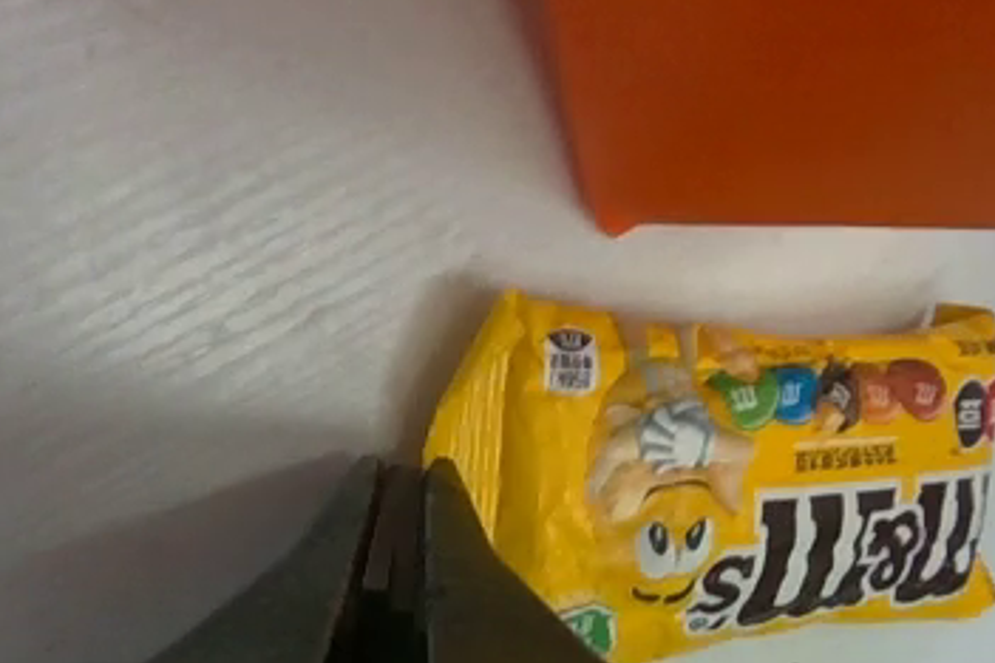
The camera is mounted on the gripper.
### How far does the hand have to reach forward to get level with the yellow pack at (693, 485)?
To be level with the yellow pack at (693, 485), the gripper must still advance 1.2 centimetres.

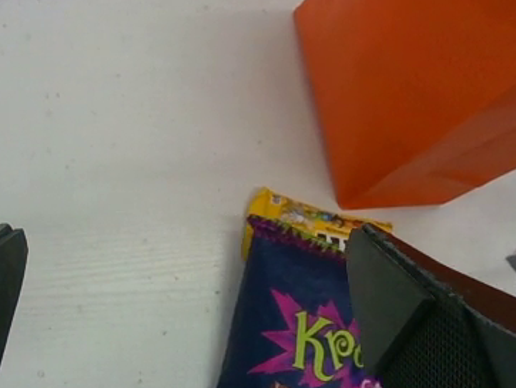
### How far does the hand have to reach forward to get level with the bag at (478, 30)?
To be level with the bag at (478, 30), the gripper must still advance 18.2 centimetres.

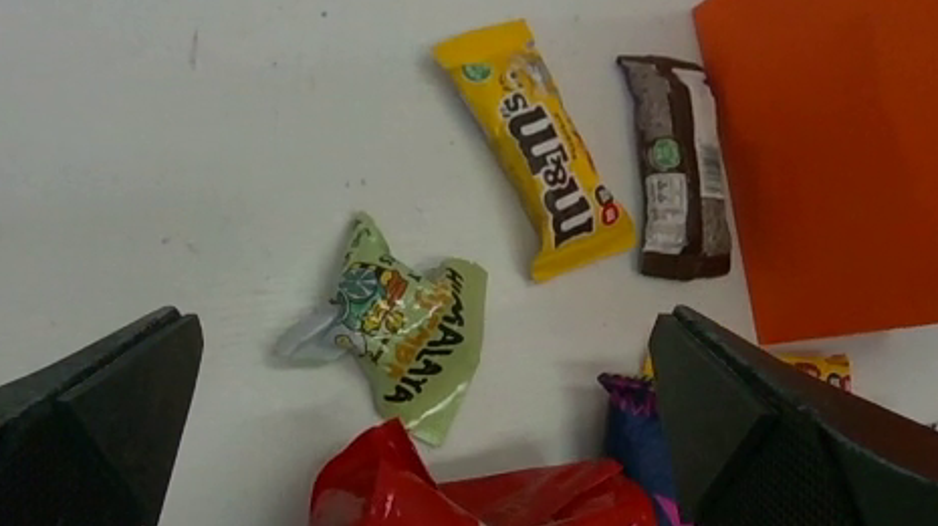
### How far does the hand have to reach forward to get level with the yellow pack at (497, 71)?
To be level with the yellow pack at (497, 71), the gripper must still advance 24.5 centimetres.

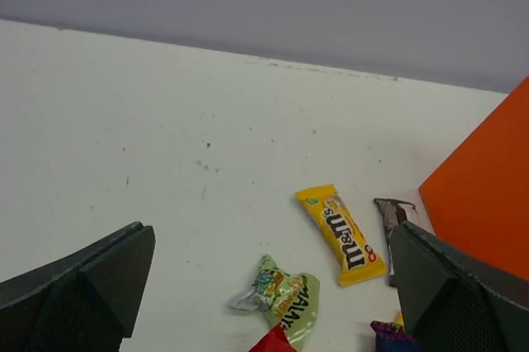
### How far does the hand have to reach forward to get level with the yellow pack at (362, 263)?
To be level with the yellow pack at (362, 263), the gripper must still advance 17.4 centimetres.

